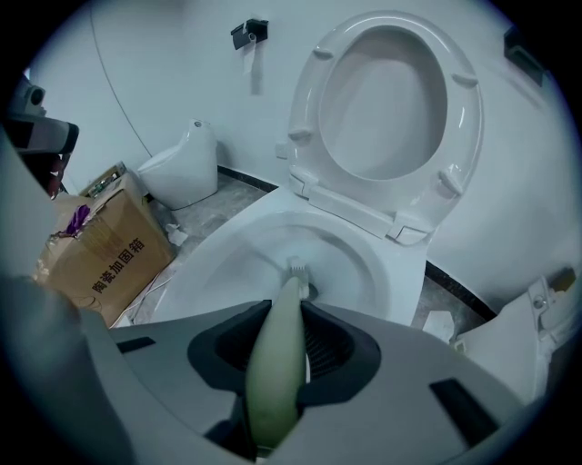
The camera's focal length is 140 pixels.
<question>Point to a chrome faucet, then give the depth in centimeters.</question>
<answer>This image doesn't seem to have a chrome faucet in it.</answer>
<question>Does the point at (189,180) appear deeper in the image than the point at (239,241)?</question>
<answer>Yes</answer>
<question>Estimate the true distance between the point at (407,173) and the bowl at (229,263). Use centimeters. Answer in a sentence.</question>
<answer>They're about 37.6 centimeters apart.</answer>
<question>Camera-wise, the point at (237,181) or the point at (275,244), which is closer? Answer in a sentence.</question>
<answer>It's the point at (275,244).</answer>
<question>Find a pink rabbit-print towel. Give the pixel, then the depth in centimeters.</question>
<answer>The camera can't see the pink rabbit-print towel from here.</answer>
